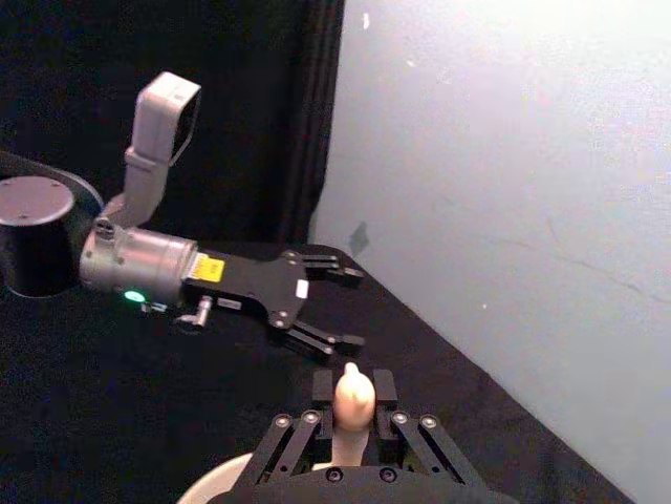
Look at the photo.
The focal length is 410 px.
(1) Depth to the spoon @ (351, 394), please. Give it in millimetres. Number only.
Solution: 146
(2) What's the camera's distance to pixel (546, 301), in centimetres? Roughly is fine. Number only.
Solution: 45
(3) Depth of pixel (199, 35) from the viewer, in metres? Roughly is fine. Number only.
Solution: 0.79
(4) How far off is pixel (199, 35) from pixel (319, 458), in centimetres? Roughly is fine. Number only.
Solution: 85
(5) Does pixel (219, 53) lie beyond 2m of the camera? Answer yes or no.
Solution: No.
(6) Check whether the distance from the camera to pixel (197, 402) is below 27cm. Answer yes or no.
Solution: No.
